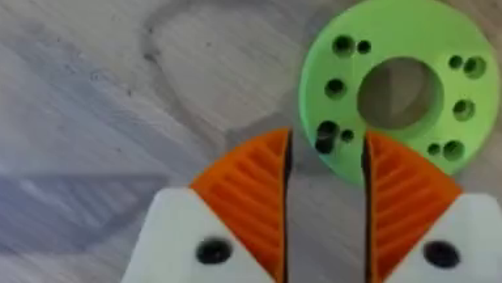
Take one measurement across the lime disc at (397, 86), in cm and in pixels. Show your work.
True size ≈ 8.6 cm
Edge pixels: (298, 95), (499, 78)
Size in the image = √((499 - 298)² + (95 - 78)²) = 202 px
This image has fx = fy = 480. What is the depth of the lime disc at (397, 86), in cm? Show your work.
Depth = focal length × true size / size in the image = 480 × 8.6 / 202 = 20.4 cm
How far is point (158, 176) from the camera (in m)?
0.236
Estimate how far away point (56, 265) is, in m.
0.248
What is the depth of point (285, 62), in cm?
22.2
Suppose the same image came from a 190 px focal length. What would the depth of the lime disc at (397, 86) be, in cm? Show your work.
Depth = focal length × true size / size in the image = 190 × 8.6 / 202 = 8.1 cm
